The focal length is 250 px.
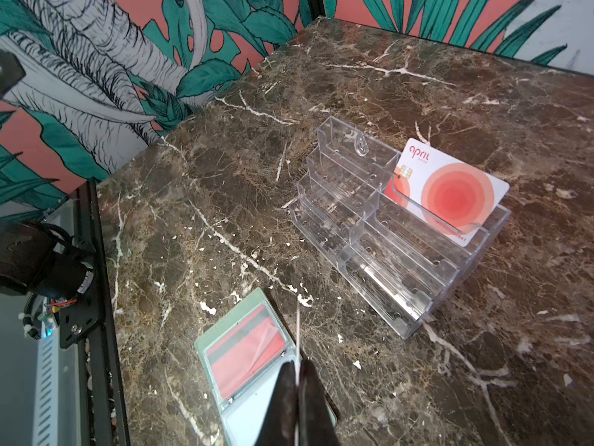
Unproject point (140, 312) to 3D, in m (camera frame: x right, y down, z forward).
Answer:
(-0.233, 0.124, 0.366)

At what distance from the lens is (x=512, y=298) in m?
0.237

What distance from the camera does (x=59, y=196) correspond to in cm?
61.1

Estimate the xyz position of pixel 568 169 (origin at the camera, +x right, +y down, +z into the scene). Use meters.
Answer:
(0.300, -0.056, 0.282)

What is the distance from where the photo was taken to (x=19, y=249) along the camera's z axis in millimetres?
325

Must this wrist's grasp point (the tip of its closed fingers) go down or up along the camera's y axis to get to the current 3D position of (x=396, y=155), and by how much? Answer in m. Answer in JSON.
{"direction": "up", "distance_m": 0.114}

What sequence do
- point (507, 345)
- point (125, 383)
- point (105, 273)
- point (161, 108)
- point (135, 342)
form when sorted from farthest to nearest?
point (161, 108) → point (105, 273) → point (135, 342) → point (125, 383) → point (507, 345)

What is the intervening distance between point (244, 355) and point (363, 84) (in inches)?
18.25

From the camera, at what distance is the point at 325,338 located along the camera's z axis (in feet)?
0.886

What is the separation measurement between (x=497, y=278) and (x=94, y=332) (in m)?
0.534

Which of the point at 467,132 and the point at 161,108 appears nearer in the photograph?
the point at 467,132

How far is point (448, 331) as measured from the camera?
23.9 centimetres

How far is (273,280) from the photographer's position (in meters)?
0.325

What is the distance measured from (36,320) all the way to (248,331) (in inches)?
16.16

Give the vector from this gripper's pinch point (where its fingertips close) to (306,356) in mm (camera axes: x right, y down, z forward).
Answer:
(12, 82, 173)

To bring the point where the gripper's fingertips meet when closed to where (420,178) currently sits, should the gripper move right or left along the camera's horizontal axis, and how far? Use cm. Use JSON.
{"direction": "right", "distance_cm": 11.4}

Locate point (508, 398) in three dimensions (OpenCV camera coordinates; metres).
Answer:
(0.174, 0.136, 0.203)

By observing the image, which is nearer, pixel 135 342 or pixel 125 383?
pixel 125 383

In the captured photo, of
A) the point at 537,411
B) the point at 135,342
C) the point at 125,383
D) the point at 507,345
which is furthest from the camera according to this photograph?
the point at 135,342

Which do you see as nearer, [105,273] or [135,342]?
[135,342]

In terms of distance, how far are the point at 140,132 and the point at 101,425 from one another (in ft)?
1.904

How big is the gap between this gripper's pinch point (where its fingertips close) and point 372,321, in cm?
19.5

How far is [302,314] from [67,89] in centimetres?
64.4

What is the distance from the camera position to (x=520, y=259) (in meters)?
0.251

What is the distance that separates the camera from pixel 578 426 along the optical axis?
0.184 metres

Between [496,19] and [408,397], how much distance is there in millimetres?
534

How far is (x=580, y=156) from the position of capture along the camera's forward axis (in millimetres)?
285
